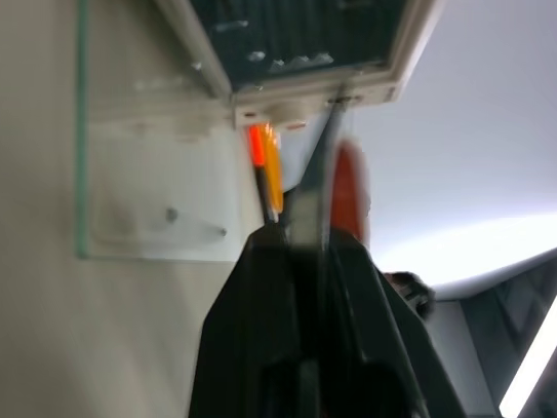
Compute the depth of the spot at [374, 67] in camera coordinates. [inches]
The depth is 14.2in.
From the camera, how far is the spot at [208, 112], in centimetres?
Approximately 34.9cm.
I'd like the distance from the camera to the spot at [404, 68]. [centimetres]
It's roughly 35.6cm from the lens.
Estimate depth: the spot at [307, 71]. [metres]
I'd estimate 0.372m.
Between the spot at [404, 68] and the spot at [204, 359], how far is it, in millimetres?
Approximately 352mm.
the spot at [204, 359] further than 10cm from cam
no
